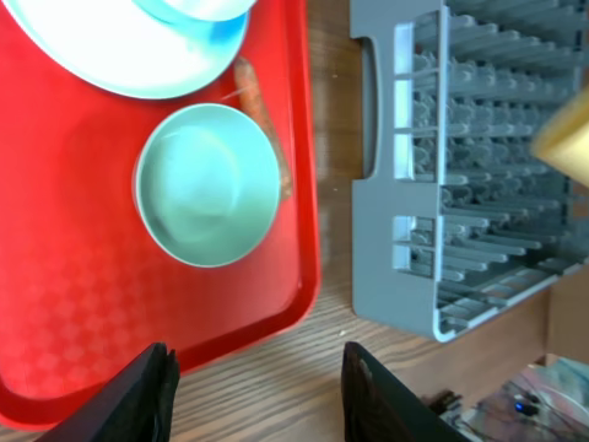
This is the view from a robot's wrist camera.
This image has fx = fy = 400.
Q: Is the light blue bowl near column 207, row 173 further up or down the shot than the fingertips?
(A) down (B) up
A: B
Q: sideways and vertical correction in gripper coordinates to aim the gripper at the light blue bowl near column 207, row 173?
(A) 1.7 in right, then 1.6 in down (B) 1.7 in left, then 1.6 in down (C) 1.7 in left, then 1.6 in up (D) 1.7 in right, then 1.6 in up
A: B
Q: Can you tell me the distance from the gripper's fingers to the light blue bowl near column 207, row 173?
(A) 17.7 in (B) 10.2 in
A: B
